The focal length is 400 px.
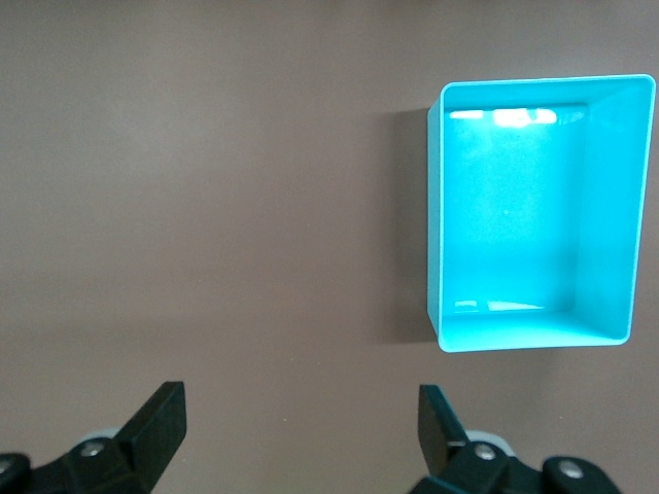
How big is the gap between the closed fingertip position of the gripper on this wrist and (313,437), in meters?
0.524

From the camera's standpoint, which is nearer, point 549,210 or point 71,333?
point 549,210

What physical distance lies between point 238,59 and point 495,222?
0.421m

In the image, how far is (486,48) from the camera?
52.8cm

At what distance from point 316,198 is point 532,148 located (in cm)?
30.8

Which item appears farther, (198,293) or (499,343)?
(198,293)

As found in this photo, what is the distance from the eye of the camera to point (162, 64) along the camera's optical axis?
53.2 centimetres

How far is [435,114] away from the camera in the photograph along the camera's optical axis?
494mm

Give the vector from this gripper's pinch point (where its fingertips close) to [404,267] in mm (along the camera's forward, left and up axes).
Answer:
(416, -116, 33)

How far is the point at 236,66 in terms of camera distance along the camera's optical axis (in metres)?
0.533

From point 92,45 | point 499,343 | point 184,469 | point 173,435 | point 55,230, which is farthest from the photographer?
point 184,469

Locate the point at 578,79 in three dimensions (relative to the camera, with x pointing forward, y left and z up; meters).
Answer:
(0.433, -0.270, 0.186)

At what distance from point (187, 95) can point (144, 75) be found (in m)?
0.063

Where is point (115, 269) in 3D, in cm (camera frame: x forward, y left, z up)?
(58.2, 31.7, -3.0)

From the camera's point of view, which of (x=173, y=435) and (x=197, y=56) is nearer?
(x=173, y=435)

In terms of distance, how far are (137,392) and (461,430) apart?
2.062 ft

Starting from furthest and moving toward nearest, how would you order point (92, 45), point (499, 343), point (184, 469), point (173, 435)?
point (184, 469) > point (92, 45) > point (499, 343) > point (173, 435)

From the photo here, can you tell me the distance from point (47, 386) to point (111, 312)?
165mm

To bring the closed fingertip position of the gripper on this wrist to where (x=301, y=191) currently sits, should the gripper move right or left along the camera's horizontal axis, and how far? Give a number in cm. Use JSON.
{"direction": "left", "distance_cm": 3.3}

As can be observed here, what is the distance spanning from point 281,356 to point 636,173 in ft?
1.705

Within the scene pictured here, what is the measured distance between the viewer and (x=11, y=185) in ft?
1.839

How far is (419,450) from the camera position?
2.071ft

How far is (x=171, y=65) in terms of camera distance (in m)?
0.533

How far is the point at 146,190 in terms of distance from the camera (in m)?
0.562

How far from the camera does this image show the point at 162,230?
57.1 centimetres

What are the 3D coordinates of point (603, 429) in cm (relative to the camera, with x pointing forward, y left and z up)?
(62.3, -42.9, -28.6)

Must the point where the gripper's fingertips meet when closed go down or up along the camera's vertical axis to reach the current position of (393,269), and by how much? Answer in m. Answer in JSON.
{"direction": "up", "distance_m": 0.030}
